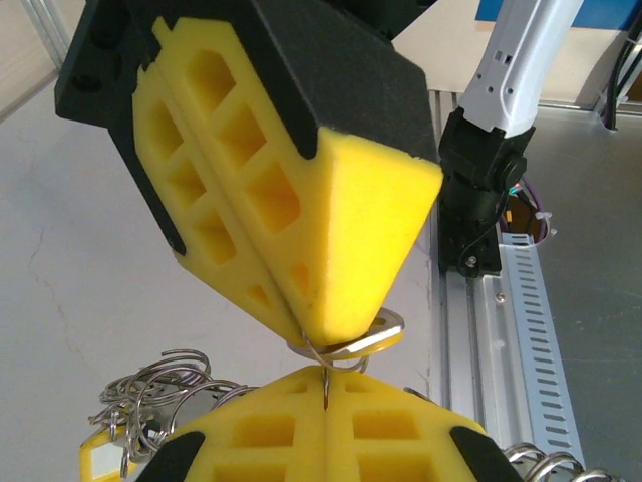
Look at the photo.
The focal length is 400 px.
Input: How far away is the flat metal key located at x=363, y=338 from the hand's fingertips?
Options: 2.4 centimetres | 4.0 centimetres
Output: 2.4 centimetres
